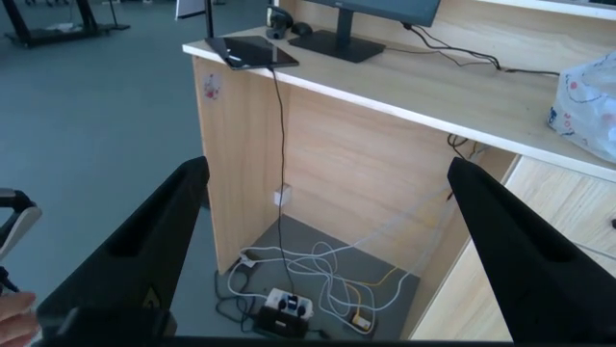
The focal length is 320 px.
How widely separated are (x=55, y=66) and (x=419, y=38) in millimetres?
2872

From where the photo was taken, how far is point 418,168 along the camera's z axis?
111.9 centimetres

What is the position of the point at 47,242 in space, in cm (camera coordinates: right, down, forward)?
(-109.5, 27.2, 131.0)

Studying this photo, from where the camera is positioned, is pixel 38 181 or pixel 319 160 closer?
pixel 319 160

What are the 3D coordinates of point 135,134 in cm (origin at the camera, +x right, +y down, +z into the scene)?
(-109.6, -26.7, 197.8)

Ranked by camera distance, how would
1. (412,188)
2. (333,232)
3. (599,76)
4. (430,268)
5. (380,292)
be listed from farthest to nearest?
1. (333,232)
2. (380,292)
3. (412,188)
4. (430,268)
5. (599,76)

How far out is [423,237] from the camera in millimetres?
1271

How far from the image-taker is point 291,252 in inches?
56.68

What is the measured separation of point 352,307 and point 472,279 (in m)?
0.663

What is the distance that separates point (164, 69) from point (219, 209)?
2.089 m

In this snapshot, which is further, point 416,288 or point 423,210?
point 416,288

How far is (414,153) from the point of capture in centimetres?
109.7

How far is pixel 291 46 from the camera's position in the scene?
840mm

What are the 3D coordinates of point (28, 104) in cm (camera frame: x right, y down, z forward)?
(-186.2, -47.8, 207.9)

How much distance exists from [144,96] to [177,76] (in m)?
0.408

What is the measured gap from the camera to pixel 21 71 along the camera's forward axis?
7.876 ft

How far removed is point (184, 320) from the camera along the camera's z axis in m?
1.141

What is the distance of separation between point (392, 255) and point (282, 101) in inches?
32.04

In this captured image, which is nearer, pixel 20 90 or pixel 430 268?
pixel 430 268

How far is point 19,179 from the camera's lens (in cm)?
155.5

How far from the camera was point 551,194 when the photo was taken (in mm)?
537

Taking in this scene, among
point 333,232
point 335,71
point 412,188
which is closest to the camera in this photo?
point 335,71

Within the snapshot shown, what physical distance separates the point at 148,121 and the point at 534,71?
6.852ft
